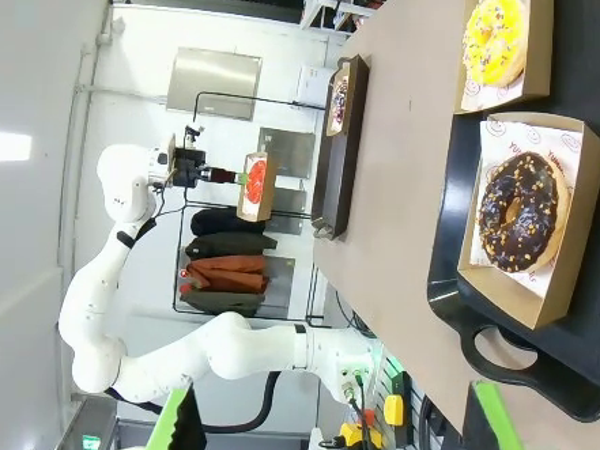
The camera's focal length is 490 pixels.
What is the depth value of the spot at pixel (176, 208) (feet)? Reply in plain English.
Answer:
Approximately 13.8 feet.
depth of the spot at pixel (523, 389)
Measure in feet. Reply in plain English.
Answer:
1.2 feet, roughly.
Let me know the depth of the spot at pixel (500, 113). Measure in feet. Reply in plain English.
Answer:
It's 1.3 feet away.
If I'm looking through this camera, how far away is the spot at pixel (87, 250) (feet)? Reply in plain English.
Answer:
13.5 feet, roughly.
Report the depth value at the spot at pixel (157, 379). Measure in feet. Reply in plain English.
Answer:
It's 3.4 feet away.
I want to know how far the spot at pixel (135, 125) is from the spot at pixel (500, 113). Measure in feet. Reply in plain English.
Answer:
~13.5 feet
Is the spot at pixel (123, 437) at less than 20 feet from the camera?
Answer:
yes
